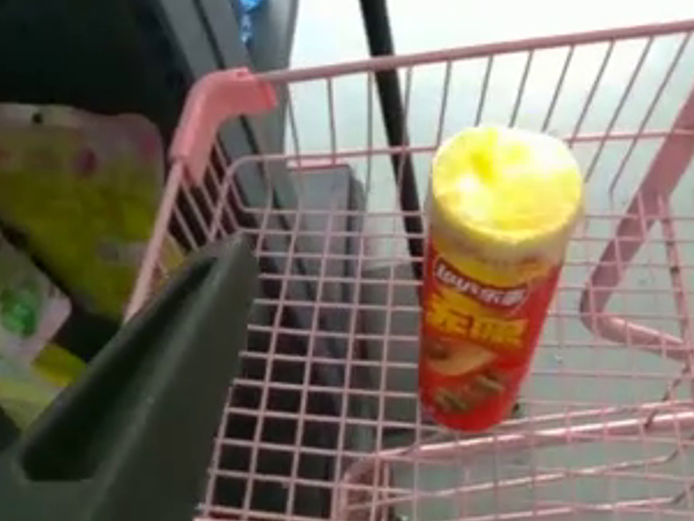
The point at (89, 86) is at a depth of 56 centimetres.
The photo places the point at (547, 186) at a depth of 33 centimetres.
The photo places the point at (24, 42) at a depth of 54 centimetres.
